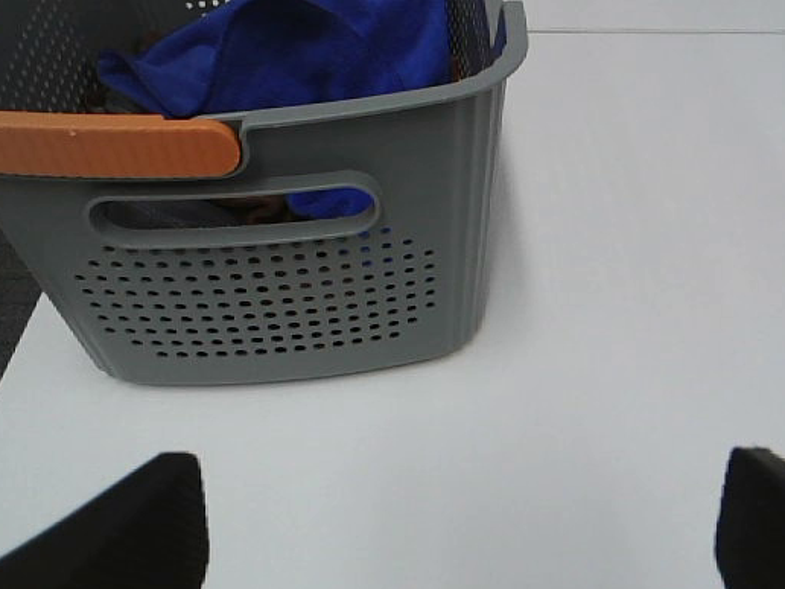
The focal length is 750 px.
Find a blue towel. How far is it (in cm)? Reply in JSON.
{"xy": [306, 38], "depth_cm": 46.4}
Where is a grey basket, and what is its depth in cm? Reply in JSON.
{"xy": [285, 296], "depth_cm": 36.4}
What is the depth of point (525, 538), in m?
0.373
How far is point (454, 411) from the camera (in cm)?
42.2
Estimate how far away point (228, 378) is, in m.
0.416
